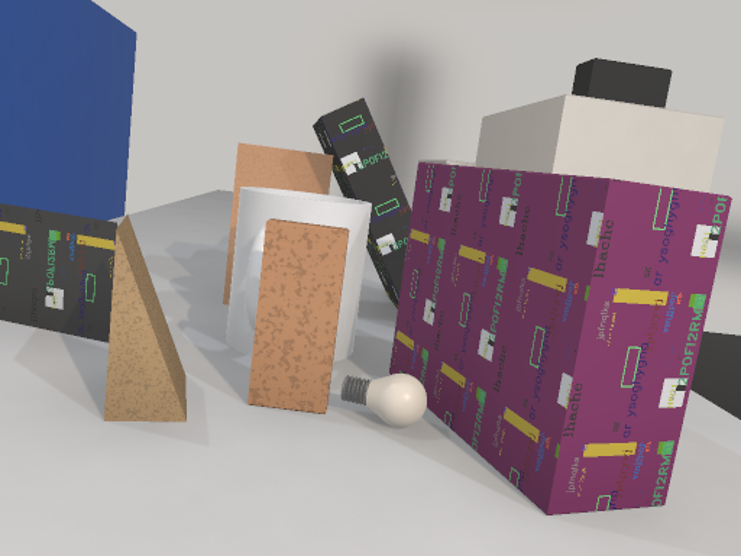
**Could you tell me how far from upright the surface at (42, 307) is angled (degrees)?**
Around 0°.

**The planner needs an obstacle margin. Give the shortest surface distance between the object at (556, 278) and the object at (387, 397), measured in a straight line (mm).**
Around 12 millimeters.

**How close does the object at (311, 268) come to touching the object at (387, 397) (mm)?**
Around 5 millimeters.

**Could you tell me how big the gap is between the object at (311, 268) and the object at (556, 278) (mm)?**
Around 50 millimeters.

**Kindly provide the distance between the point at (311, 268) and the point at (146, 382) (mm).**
Around 81 millimeters.

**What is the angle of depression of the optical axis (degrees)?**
Around 9°.

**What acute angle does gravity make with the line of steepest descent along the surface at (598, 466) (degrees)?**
Around 0°.

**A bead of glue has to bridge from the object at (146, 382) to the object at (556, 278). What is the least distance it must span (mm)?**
Around 110 millimeters.

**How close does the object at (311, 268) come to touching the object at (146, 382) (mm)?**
Around 26 millimeters.

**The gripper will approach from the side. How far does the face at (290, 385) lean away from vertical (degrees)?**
Around 0°.

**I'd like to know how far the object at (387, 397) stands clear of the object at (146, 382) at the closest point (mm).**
Around 67 millimeters.

